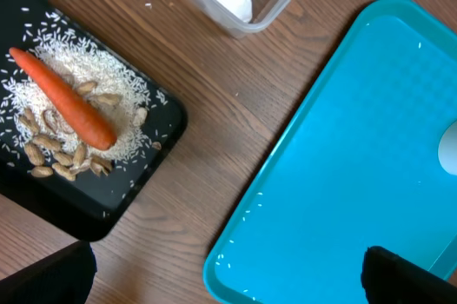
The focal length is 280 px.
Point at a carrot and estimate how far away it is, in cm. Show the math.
Position in the image: (94, 130)
Opposite edges: (17, 48), (110, 146)
Size in pixels = sqrt((110 - 17)**2 + (146 - 48)**2) = 135 px
Actual size ~ 13.4 cm
Depth = focal length * actual size / size in pixels = 280 * 13.4 / 135 = 27.8 cm
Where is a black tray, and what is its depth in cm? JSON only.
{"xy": [82, 205], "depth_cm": 32.8}
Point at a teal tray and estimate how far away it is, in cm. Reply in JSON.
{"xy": [353, 190], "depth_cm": 35.3}
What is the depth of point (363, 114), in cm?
33.4
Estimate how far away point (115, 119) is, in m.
0.306
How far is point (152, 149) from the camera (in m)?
0.321
